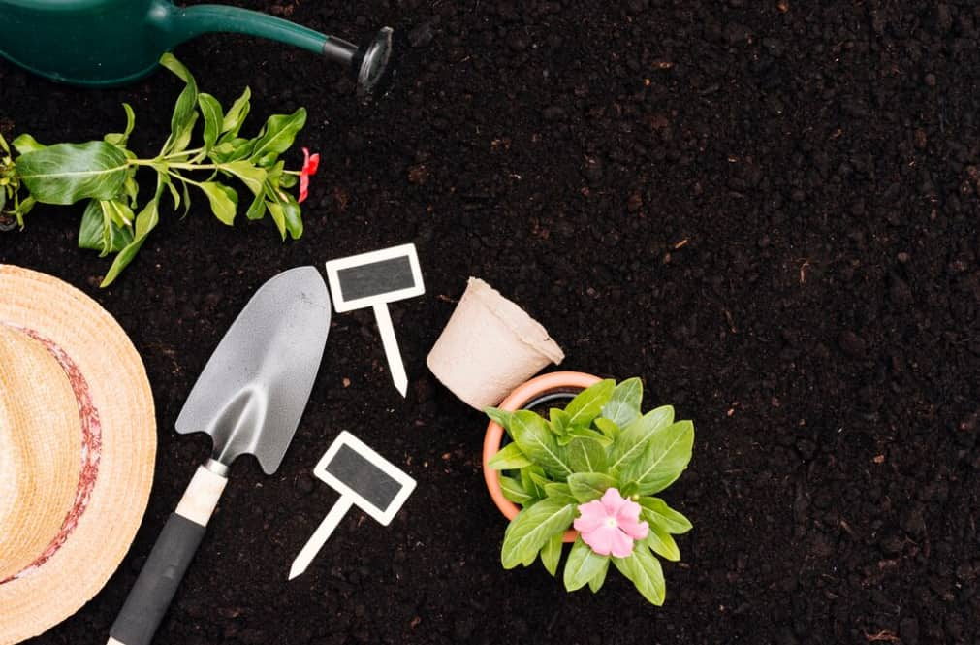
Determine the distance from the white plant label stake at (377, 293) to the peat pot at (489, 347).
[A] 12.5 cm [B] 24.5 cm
A
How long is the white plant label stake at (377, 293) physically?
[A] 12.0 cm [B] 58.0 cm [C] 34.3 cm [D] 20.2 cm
A
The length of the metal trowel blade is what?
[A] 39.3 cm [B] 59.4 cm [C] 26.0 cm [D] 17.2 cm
D
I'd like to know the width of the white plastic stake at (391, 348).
1.1 cm.
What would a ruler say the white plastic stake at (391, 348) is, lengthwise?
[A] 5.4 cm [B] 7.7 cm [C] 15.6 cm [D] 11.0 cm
B
